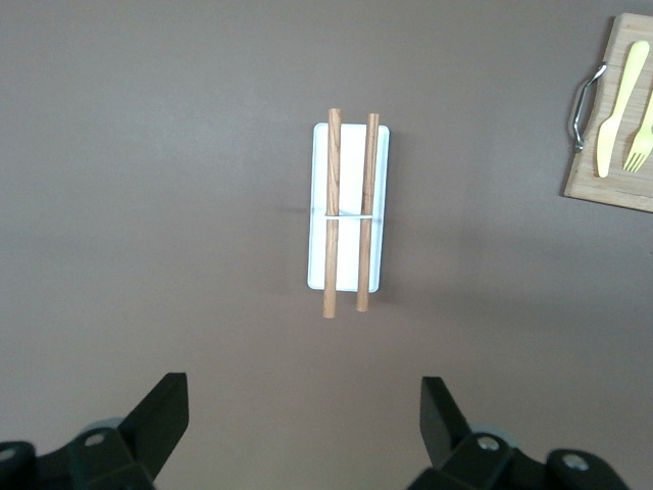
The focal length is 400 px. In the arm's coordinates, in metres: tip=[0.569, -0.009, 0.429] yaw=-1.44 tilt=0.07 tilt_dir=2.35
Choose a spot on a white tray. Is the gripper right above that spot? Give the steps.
White tray: at (352, 133)
Spot straight below the gripper: (335, 268)
Gap right in the picture: about 0.021 m
Gap up in the picture: about 0.172 m
Picture right, in the arm's axes = (cos(yaw), sin(yaw)) = (cos(-1.44), sin(-1.44)) = (0.130, -0.991)
Picture up, in the arm's axes = (-sin(yaw), cos(yaw)) = (0.991, 0.130)
Move = gap right * picture right + gap up * picture up = 0.021 * (0.130, -0.991) + 0.172 * (0.991, 0.130) = (0.173, 0.002) m
Target = tip + move = (0.569, -0.009) + (0.173, 0.002) = (0.742, -0.007) m
Length of the move = sqrt(0.173^2 + 0.002^2) = 0.173 m
Lined up (within 0.02 m)? 0.173 >= 0.02, so no
